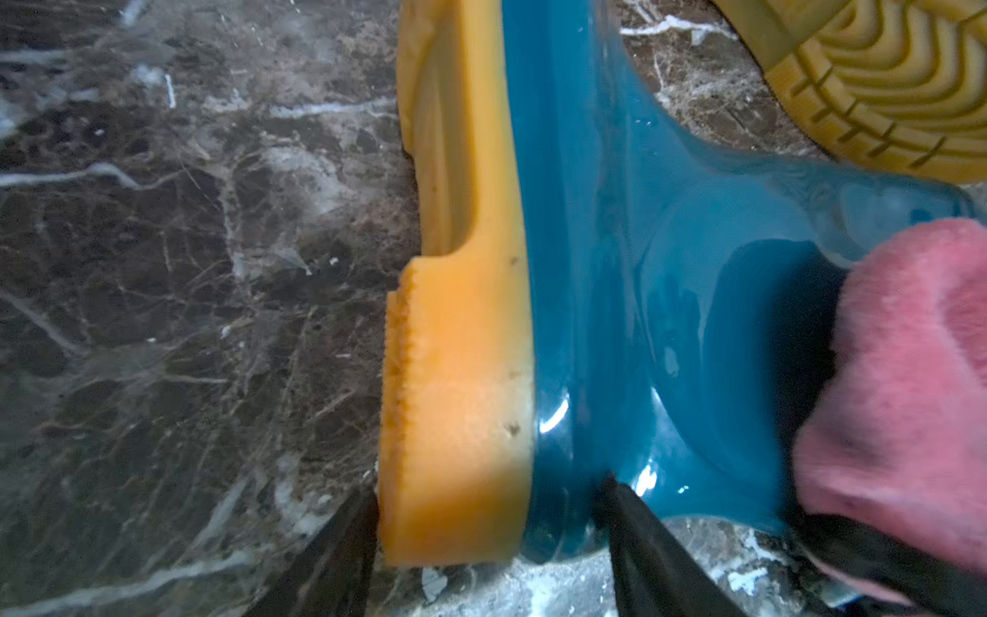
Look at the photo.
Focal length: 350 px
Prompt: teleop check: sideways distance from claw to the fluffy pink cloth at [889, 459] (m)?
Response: Around 0.112 meters to the right.

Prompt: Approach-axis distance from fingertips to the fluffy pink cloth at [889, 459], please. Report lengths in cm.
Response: 0.5 centimeters.

